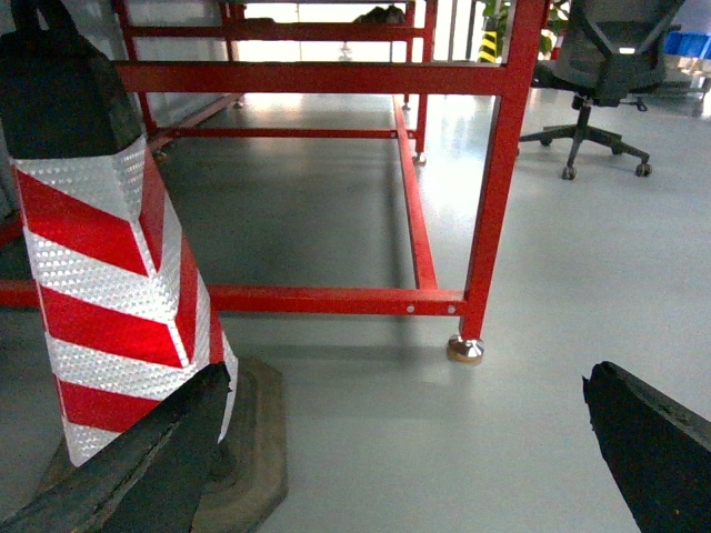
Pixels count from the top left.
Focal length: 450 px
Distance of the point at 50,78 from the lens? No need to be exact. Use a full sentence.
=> From where the picture was taken, the point at 50,78 is about 17 inches away.
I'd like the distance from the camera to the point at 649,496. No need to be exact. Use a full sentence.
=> From where the picture was taken, the point at 649,496 is about 3 inches away.
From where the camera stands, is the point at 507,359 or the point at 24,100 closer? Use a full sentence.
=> Out of the point at 507,359 and the point at 24,100, closest to the camera is the point at 24,100.
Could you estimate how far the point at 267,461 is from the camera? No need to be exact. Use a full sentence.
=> The point at 267,461 appears at a camera distance of 28 inches.
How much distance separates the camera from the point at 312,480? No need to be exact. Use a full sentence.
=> In this image, the depth of the point at 312,480 is roughly 28 inches.
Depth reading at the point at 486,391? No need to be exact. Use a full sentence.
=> Seen from the camera, the point at 486,391 lies at a depth of 34 inches.
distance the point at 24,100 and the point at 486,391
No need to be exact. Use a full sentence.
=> The actual distance between the point at 24,100 and the point at 486,391 is close to 32 inches.
